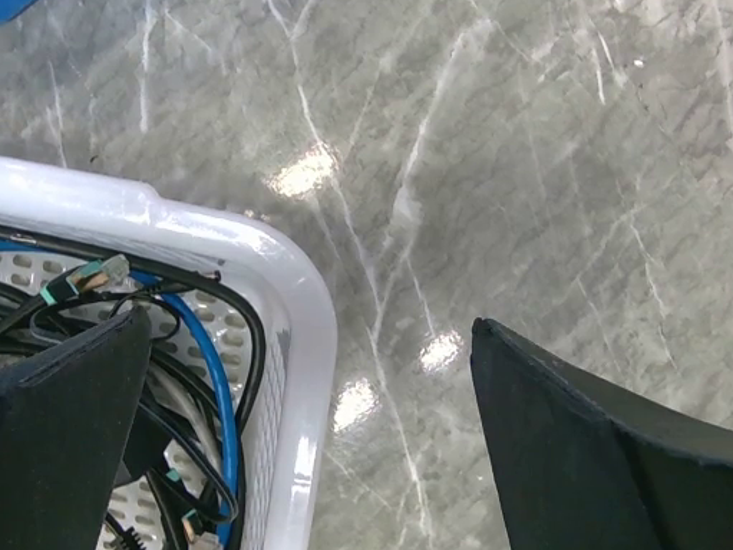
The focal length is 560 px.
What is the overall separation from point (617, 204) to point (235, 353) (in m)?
0.189

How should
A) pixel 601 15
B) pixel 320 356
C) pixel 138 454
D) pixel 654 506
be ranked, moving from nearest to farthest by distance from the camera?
pixel 654 506
pixel 320 356
pixel 138 454
pixel 601 15

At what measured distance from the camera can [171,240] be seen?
165 mm

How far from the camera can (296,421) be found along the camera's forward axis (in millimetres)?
171

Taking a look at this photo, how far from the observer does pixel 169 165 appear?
0.264 m

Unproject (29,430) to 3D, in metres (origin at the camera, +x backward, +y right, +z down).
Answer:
(-0.089, -0.056, 0.026)

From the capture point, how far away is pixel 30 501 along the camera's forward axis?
9.0 cm

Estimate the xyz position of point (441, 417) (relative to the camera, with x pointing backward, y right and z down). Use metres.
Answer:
(-0.280, 0.036, 0.070)

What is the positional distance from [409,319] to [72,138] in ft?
0.612

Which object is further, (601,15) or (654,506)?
(601,15)

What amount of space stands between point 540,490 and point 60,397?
88 mm

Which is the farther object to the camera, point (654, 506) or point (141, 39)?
point (141, 39)

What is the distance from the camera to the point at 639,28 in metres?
0.252

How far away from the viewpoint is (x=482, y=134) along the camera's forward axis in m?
0.260

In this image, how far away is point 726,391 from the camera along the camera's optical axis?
27.5 centimetres

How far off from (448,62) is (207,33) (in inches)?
4.44

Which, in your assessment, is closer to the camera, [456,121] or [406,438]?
[456,121]

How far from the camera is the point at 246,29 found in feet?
0.835

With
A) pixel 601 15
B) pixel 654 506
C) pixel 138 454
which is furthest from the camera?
pixel 601 15

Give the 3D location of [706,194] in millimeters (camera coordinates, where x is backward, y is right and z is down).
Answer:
(-262, 154, -36)

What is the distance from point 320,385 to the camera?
0.169 m

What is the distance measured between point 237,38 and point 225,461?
191mm
